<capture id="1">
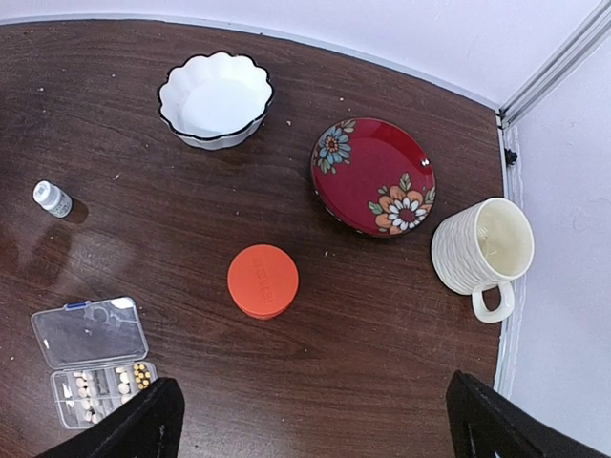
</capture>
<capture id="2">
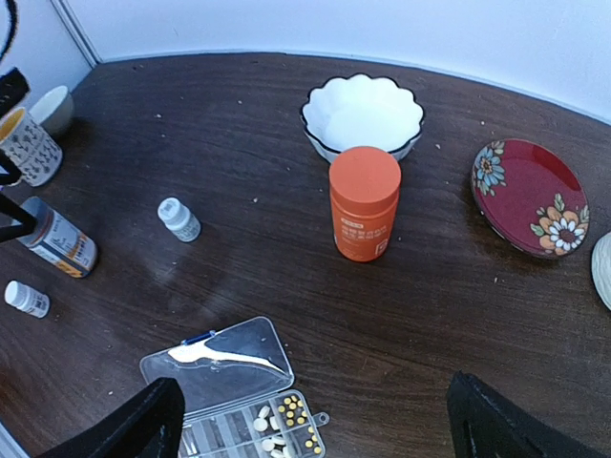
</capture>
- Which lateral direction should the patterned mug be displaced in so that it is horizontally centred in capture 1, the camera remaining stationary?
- Left
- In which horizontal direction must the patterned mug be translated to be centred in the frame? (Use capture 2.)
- Right
